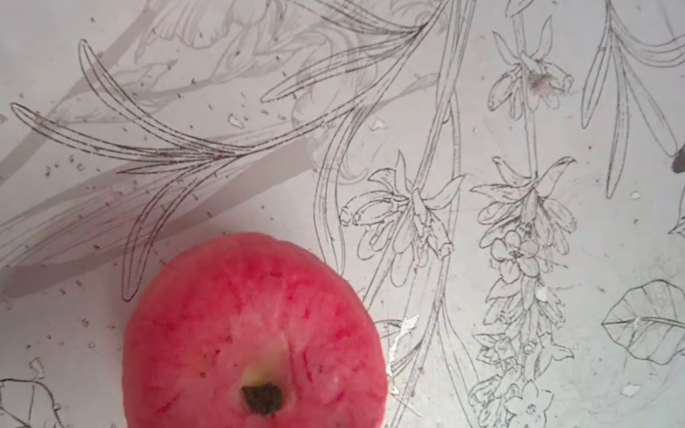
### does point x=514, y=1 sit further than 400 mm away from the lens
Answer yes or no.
no

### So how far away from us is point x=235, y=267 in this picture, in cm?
Approximately 12.2 cm.

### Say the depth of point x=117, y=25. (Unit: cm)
Close to 17.6 cm.

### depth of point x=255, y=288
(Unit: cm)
11.9 cm, roughly.

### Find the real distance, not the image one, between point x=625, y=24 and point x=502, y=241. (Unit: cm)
Roughly 10.7 cm.

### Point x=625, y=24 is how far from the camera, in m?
That's 0.245 m.

